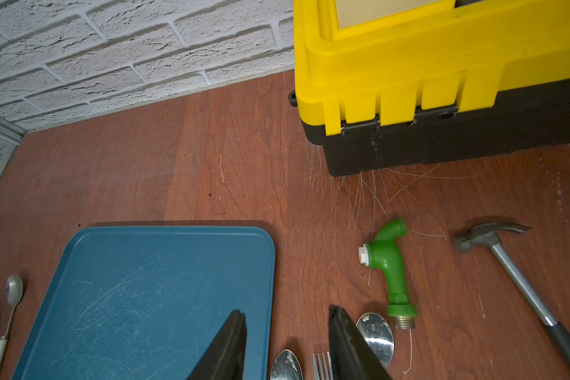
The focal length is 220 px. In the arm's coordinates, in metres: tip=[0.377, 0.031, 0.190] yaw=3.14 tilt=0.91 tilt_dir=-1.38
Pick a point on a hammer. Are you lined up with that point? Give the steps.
Hammer: pixel (515, 273)
Going straight down, the gripper lands at: (328, 311)
Gap right in the image ≈ 0.180 m
Gap up in the image ≈ 0.032 m
Image right, in the arm's axes = (cos(yaw), sin(yaw)) = (cos(3.14), sin(3.14)) = (-1.000, 0.002)
Image up, in the arm's axes = (-sin(yaw), cos(yaw)) = (-0.002, -1.000)
Move = gap right · image right + gap up · image up = 0.180 · (-1.000, 0.002) + 0.032 · (-0.002, -1.000) = (-0.180, -0.032) m
New position = tip + move = (0.377, 0.031) + (-0.180, -0.032) = (0.197, -0.001) m
Length of the move = √((-0.180)² + (-0.032)²) = 0.183 m
Lined up (within 0.02 m)? 0.183 ≥ 0.02, so no
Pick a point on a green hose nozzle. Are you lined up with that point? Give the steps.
Green hose nozzle: pixel (389, 261)
Going straight down, the gripper lands at: (328, 311)
Gap right in the image ≈ 0.068 m
Gap up in the image ≈ 0.044 m
Image right, in the arm's axes = (cos(yaw), sin(yaw)) = (cos(3.14), sin(3.14)) = (-1.000, 0.002)
Image up, in the arm's axes = (-sin(yaw), cos(yaw)) = (-0.002, -1.000)
Move = gap right · image right + gap up · image up = 0.068 · (-1.000, 0.002) + 0.044 · (-0.002, -1.000) = (-0.068, -0.044) m
New position = tip + move = (0.377, 0.031) + (-0.068, -0.044) = (0.309, -0.013) m
Length of the move = √((-0.068)² + (-0.044)²) = 0.081 m
Lined up (within 0.02 m)? 0.081 ≥ 0.02, so no
